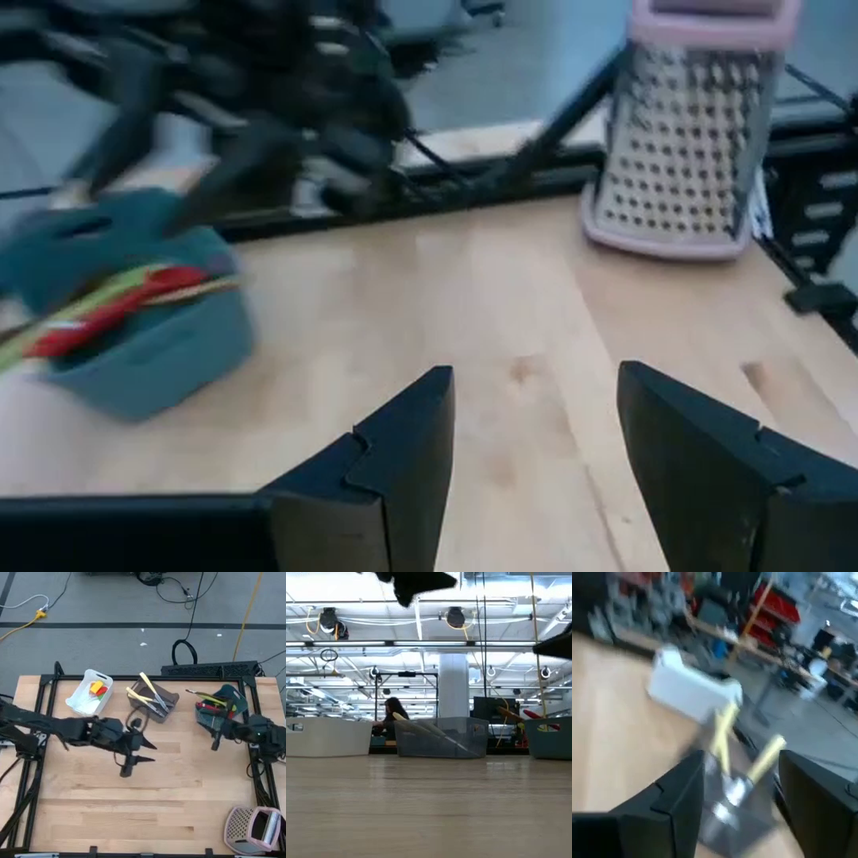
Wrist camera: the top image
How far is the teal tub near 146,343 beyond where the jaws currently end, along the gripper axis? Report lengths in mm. 211 mm more.
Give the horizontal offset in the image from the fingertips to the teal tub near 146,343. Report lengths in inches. Probably 9.3 in to the left.
